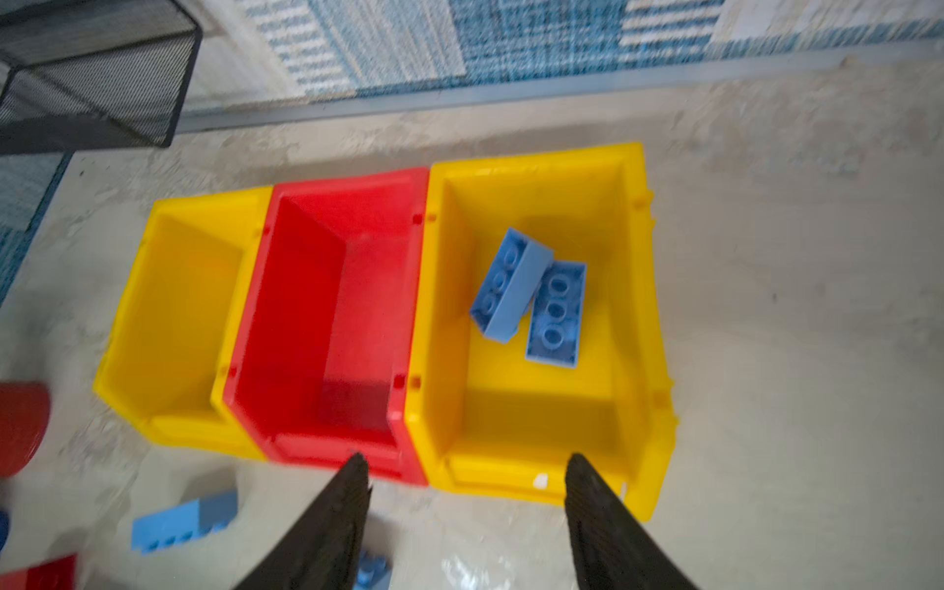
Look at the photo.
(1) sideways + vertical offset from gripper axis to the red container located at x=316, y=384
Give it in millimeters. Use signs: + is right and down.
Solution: [-121, 91]
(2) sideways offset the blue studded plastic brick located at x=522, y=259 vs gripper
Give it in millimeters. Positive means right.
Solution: 33
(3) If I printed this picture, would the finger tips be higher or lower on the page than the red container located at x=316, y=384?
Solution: lower
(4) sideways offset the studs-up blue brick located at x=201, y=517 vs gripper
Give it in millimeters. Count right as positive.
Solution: -196
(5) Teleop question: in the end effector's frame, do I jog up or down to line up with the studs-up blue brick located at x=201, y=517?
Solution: down
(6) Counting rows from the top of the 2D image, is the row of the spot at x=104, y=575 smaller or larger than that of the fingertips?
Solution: larger
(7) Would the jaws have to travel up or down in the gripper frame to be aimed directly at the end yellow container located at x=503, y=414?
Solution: down
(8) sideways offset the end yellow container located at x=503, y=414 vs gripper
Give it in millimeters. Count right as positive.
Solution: 24
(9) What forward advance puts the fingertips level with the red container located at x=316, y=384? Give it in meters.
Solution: 0.142
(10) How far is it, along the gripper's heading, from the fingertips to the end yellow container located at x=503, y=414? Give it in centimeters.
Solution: 10.5
